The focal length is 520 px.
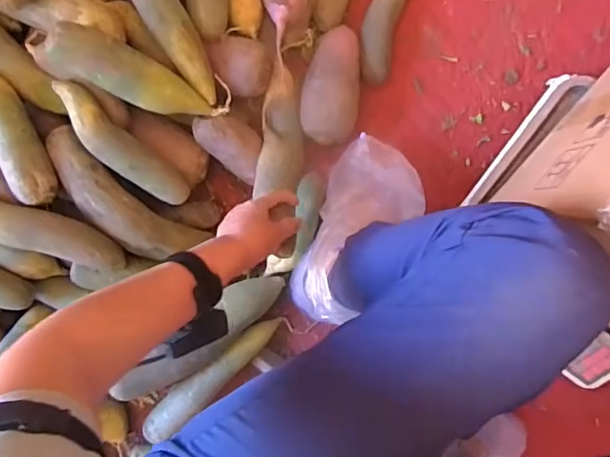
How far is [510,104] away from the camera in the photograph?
78.8 centimetres

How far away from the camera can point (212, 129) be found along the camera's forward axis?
69.6cm

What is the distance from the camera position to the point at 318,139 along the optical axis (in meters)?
0.73

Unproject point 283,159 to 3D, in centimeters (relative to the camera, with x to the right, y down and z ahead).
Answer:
(-3.1, -9.6, 71.8)

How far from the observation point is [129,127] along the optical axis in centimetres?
65.3

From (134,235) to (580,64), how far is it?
0.70 m

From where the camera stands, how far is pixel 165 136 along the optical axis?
0.68 m

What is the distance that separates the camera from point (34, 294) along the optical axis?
0.65m

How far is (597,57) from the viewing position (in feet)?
2.63

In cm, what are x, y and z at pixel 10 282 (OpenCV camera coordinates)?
(-36.9, 6.7, 62.6)

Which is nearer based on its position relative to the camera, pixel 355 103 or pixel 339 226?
pixel 339 226

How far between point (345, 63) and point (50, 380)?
544 millimetres

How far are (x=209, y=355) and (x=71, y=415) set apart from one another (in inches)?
17.52

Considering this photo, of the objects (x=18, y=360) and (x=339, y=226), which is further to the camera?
(x=339, y=226)

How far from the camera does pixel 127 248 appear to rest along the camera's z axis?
0.66 metres

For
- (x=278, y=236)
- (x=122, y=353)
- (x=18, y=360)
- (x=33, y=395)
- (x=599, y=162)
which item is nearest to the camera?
(x=33, y=395)

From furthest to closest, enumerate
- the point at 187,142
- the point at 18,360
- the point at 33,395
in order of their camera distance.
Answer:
the point at 187,142 → the point at 18,360 → the point at 33,395

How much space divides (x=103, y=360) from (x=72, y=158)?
33.7 cm

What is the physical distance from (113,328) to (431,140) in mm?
563

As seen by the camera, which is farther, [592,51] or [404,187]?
[592,51]

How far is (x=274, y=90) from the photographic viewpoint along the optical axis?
71.2 centimetres

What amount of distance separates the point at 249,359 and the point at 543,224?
49.8 centimetres

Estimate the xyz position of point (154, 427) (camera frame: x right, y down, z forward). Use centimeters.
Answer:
(-21.4, 28.2, 71.5)
